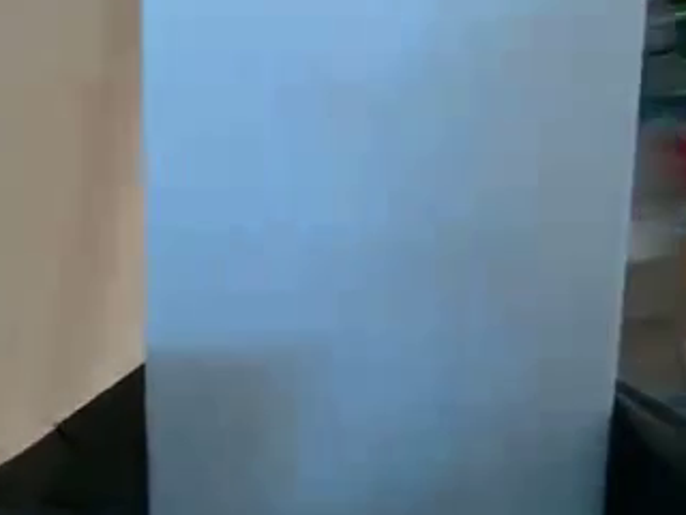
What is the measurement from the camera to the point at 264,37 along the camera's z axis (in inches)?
2.86

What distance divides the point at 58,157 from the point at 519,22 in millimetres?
220

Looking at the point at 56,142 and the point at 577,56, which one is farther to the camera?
the point at 56,142

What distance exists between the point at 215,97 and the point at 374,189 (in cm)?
1.9

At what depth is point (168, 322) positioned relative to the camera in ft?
0.244

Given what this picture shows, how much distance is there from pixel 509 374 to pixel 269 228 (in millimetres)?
30

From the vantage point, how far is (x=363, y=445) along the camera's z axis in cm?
7.6

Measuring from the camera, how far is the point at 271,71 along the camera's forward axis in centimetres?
7.3

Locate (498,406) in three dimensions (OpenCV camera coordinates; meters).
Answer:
(0.016, 0.016, 0.076)

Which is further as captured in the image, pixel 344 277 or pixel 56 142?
pixel 56 142

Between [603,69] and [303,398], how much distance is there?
0.046 m

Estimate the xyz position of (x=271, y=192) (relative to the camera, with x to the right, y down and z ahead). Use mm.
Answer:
(-8, -7, 74)

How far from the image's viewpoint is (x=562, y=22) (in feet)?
0.240

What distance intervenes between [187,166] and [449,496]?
45 mm

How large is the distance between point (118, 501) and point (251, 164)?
36 millimetres

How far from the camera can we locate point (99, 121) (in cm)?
27.5

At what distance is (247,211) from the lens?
75 millimetres

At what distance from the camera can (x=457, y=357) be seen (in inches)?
2.98

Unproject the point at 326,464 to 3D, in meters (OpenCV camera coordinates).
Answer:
(-0.002, 0.022, 0.076)

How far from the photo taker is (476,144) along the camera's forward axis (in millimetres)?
74

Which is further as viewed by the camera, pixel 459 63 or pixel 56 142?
pixel 56 142
